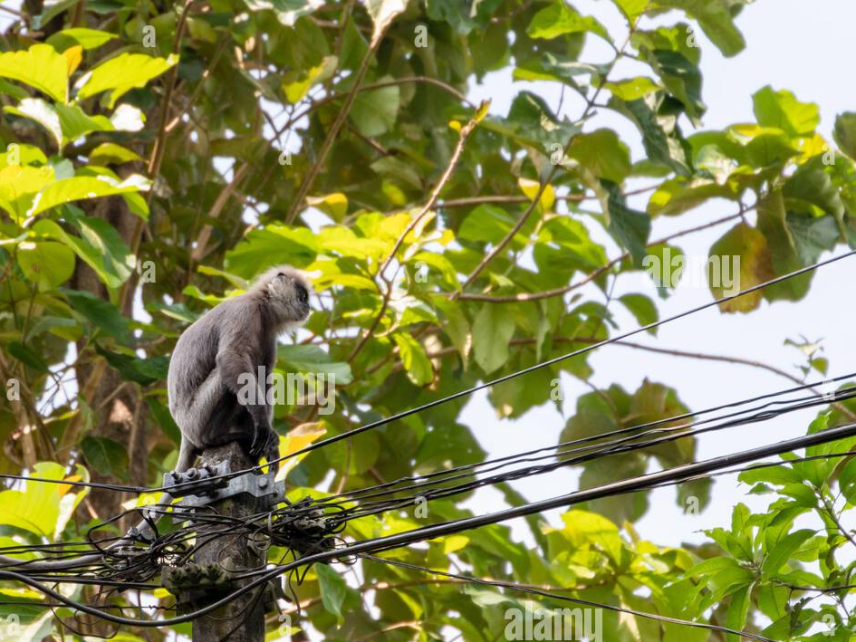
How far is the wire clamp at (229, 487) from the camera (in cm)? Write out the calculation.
Edges: (163, 494), (284, 486)
True span ≈ 37.2 cm
Span in the image = √((284 − 163)² + (494 − 486)²) = 121 px
Focal length ≈ 2580 px
Depth = focal length × true span ÷ span in the image = 2580 × 37.2 ÷ 121 = 793.2 cm
